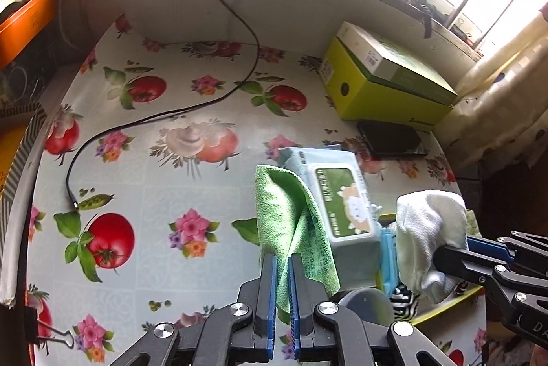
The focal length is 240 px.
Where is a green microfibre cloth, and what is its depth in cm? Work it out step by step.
Location: (290, 226)
Endpoints: (259, 243), (322, 223)
Size in pixels = √((322 − 259)² + (243 − 223)²) = 66 px
Physical size ≈ 3.7 cm
Depth = focal length × physical size ÷ size in pixels = 240 × 3.7 ÷ 66 = 13.5 cm
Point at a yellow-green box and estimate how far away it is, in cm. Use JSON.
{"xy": [356, 92], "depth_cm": 35.6}
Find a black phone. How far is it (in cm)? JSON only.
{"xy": [386, 140], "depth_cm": 40.9}
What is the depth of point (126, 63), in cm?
32.2
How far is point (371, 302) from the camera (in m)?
0.221
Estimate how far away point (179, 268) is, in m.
0.242
